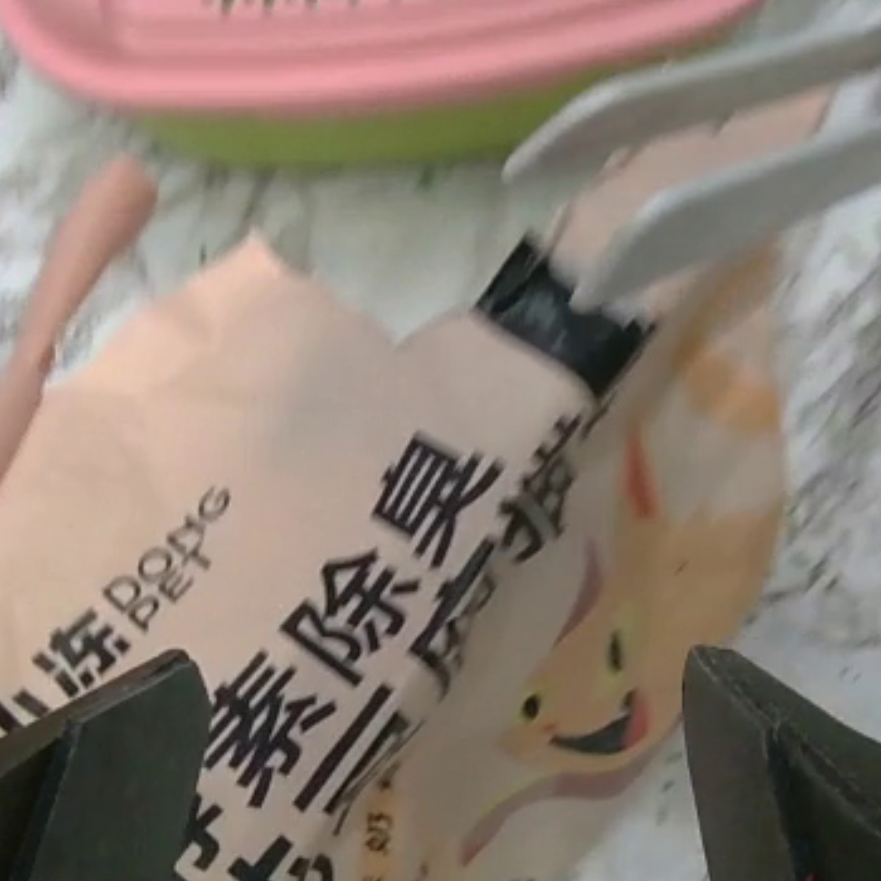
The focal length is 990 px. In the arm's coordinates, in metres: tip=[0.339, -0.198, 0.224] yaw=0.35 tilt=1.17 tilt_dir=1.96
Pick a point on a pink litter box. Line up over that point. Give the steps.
Pink litter box: pixel (255, 46)
Spot straight below the gripper: (484, 725)
Gap right in the picture: about -0.071 m
Gap up in the picture: about 0.207 m
Picture right, in the arm's axes = (cos(yaw), sin(yaw)) = (cos(0.35), sin(0.35)) = (0.939, 0.343)
Picture up, in the arm's axes = (-sin(yaw), cos(yaw)) = (-0.343, 0.939)
Move = gap right * picture right + gap up * picture up = -0.071 * (0.939, 0.343) + 0.207 * (-0.343, 0.939) = (-0.138, 0.170) m
New position = tip + move = (0.339, -0.198) + (-0.138, 0.170) = (0.201, -0.028) m
Length of the move = sqrt((-0.138)^2 + 0.170^2) = 0.219 m
Lined up before moving (within 0.02 m)? 0.219 >= 0.02, so no
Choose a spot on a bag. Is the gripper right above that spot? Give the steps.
Bag: pixel (439, 560)
Spot straight below the gripper: (484, 725)
Gap right in the picture: about -0.004 m
Gap up in the picture: about 0.024 m
Picture right, in the arm's axes = (cos(yaw), sin(yaw)) = (cos(0.35), sin(0.35)) = (0.939, 0.343)
Picture up, in the arm's axes = (-sin(yaw), cos(yaw)) = (-0.343, 0.939)
Move = gap right * picture right + gap up * picture up = -0.004 * (0.939, 0.343) + 0.024 * (-0.343, 0.939) = (-0.012, 0.021) m
New position = tip + move = (0.339, -0.198) + (-0.012, 0.021) = (0.327, -0.177) m
Length of the move = sqrt((-0.012)^2 + 0.021^2) = 0.024 m
Lined up (within 0.02 m)? 0.024 >= 0.02, so no
